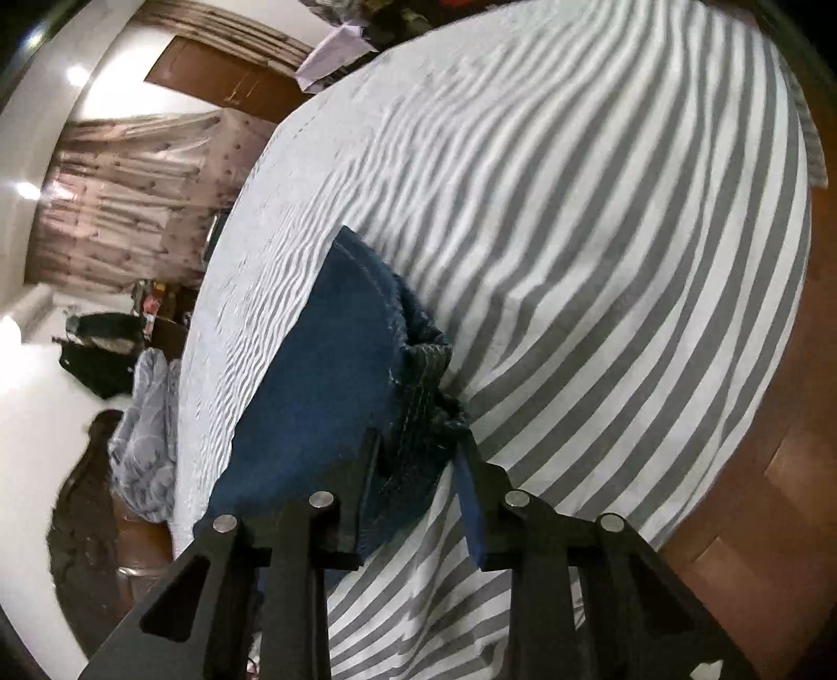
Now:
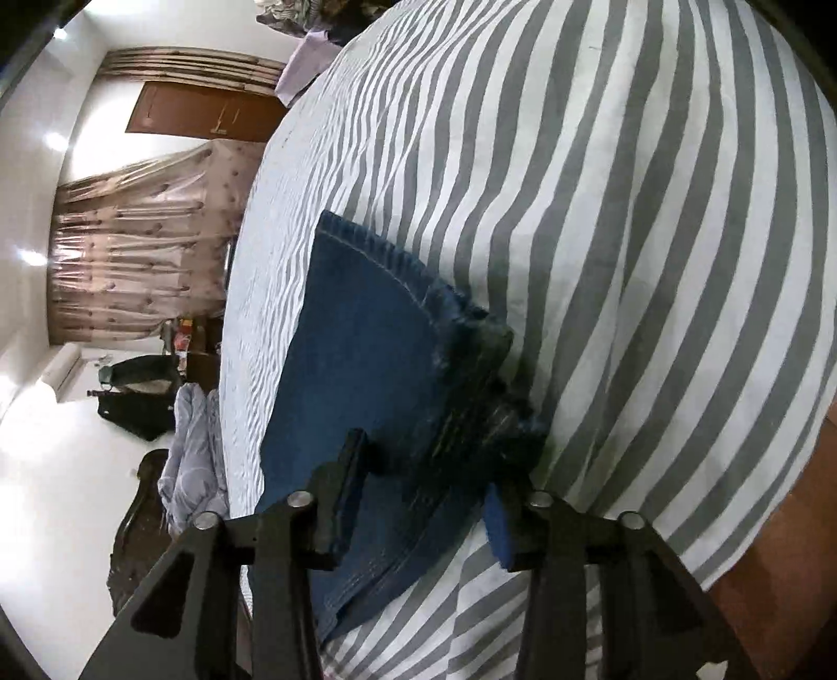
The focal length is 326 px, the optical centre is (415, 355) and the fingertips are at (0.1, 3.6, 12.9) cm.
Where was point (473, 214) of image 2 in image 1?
[478, 270]
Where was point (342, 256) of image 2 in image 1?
[346, 268]
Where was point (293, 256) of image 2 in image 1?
[296, 253]
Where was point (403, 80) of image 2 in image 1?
[436, 125]
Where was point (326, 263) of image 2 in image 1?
[331, 271]
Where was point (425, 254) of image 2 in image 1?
[430, 289]
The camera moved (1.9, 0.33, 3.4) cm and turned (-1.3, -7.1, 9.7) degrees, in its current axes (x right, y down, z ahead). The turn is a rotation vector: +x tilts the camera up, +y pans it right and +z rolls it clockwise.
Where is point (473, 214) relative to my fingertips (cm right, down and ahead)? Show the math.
Match in image 1: (478, 270)
Lens distortion: too large to triangulate
Depth ≈ 11.9 cm
Right of the camera ≈ 2.3 cm
Down from the camera ≈ -5.6 cm
Offset = (right, down, depth) - fingertips = (2.3, -5.6, 11.9) - (0.1, 3.6, 12.9) = (2.2, -9.2, -1.0) cm
Between the fingers? no
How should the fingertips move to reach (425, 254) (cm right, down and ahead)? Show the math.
Match in image 1: (430, 289)
Lens distortion: small
Corrected for the turn = (430, 289) rotated by (1.3, 7.1, -9.7) degrees = (459, 275)
Parallax in x = 459 - 425 = 34 px
Pixels from centre = 459 - 415 = 44 px
Depth = (focal length * move right - pixels from centre * move ahead) / parallax = (326 * 1.9 - 44 * 3.4) / 34 = (619.4 - 149.6) / 34 = 469.8 / 34 = 13.8 cm
Right of the camera = (x - centre x) * depth / focal length = (425 - 415) * 13.8 / 326 = 0.4 cm
Down from the camera = (y - centre y) * depth / focal length = (254 - 355) * 13.8 / 326 = -4.3 cm
Offset = (right, down, depth) - fingertips = (0.4, -4.3, 13.8) - (0.1, 3.6, 12.9) = (0.3, -7.9, 0.9) cm
Between the fingers? no
